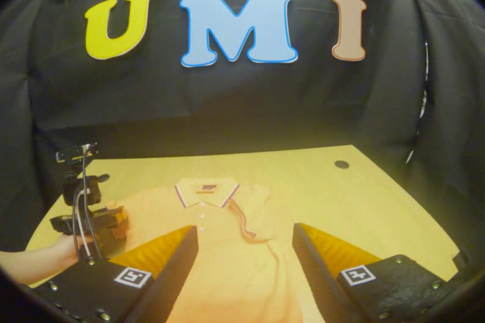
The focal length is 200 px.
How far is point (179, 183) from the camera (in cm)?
52.2
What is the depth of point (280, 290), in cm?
23.5
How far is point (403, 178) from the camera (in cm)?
64.9
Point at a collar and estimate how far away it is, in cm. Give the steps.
Location: (212, 191)
Edges: (177, 193), (235, 192)
Apparent size = sqrt((235 - 177)^2 + (193 - 192)^2) = 58 px
Actual size ≈ 15.4 cm
Distance from the camera = focal length * actual size / apparent size = 200 * 15.4 / 58 = 53.1 cm
